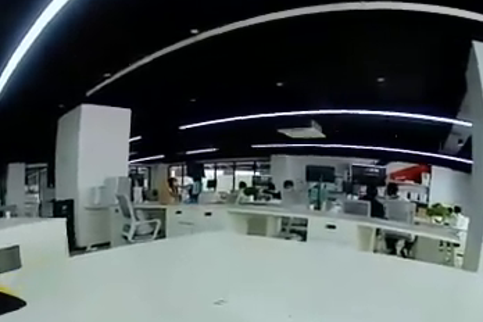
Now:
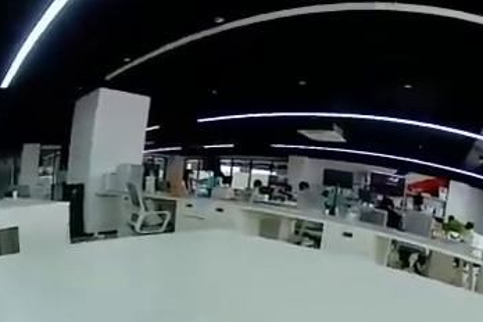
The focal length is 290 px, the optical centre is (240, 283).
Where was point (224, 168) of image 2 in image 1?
[207, 172]
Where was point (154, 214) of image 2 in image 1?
[145, 223]
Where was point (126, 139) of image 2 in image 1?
[111, 152]
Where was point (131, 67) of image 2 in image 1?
[111, 81]
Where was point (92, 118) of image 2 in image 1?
[76, 134]
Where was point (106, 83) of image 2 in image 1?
[87, 99]
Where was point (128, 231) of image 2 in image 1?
[121, 241]
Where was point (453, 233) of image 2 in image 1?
[437, 218]
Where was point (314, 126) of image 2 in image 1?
[293, 125]
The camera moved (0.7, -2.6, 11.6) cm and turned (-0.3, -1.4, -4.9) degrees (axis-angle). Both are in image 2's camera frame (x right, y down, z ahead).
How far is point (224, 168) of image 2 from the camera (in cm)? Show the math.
Same point in image 1: (207, 172)
Lens distortion: too large to triangulate
Depth ≈ 498.5 cm
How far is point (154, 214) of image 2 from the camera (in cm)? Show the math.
Same point in image 1: (145, 223)
Lens distortion: too large to triangulate
Depth ≈ 302.3 cm
